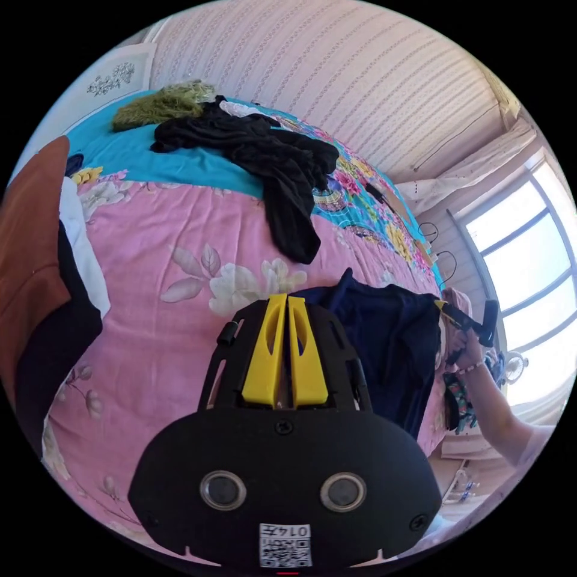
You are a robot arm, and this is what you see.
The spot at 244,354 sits 3.0 inches from the camera.
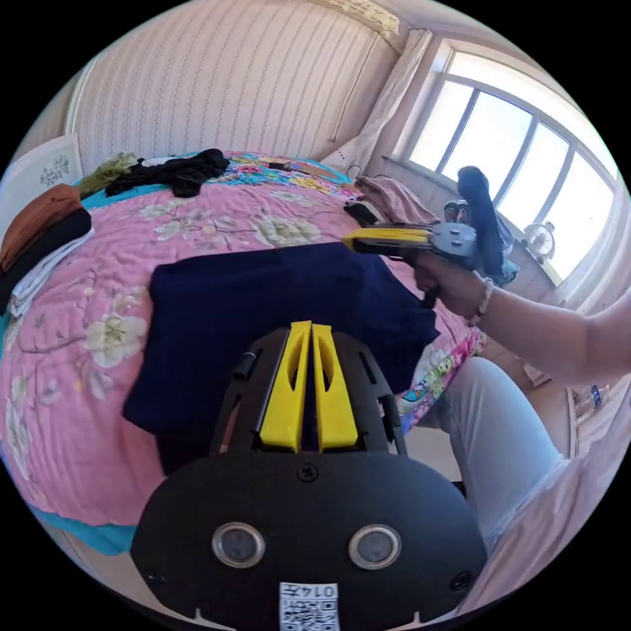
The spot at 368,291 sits 14.7 inches from the camera.
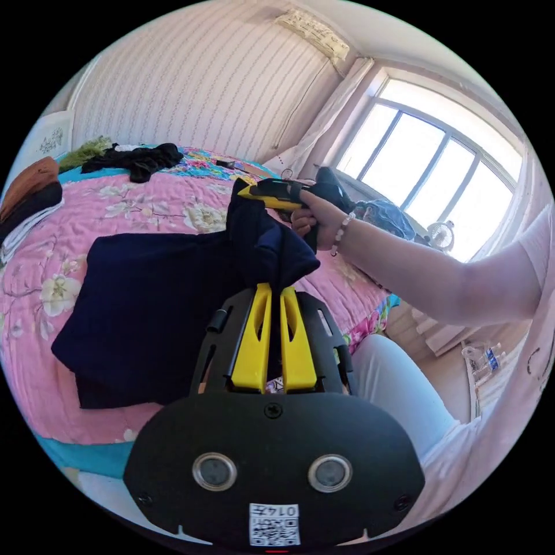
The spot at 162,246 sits 11.3 inches from the camera.
